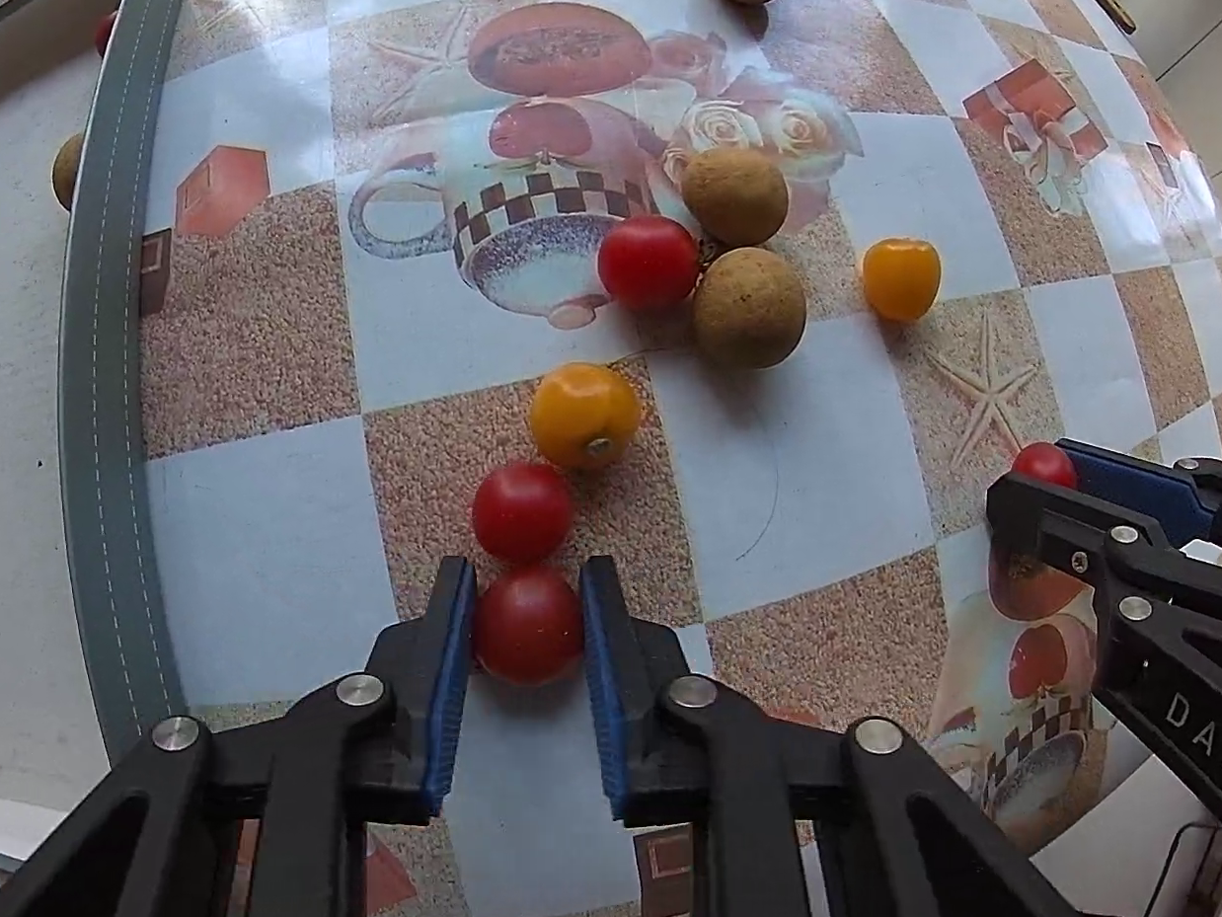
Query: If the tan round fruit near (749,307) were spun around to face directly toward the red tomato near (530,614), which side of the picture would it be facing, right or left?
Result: Left
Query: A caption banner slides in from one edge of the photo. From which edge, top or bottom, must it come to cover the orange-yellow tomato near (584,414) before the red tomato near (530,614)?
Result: Top
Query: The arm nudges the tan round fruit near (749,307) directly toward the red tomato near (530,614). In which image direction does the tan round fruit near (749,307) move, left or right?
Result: Left
